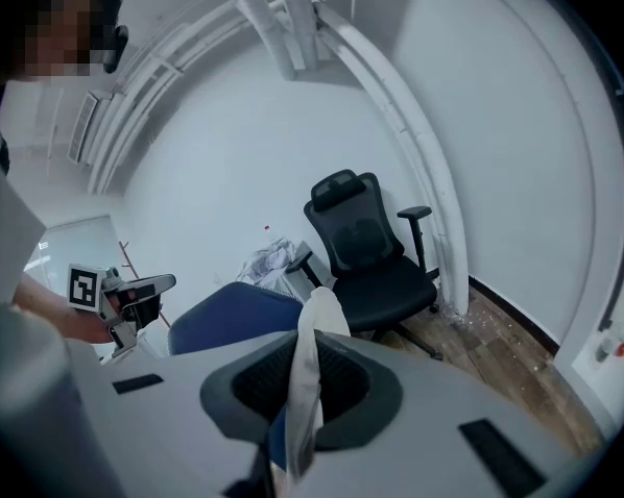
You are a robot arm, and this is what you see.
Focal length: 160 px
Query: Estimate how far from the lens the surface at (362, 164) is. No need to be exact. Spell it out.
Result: ninety-nine centimetres
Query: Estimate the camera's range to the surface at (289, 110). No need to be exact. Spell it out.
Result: ninety-three centimetres
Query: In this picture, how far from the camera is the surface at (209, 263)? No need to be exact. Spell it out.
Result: one hundred thirty-five centimetres
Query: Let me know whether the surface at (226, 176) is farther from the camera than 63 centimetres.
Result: yes
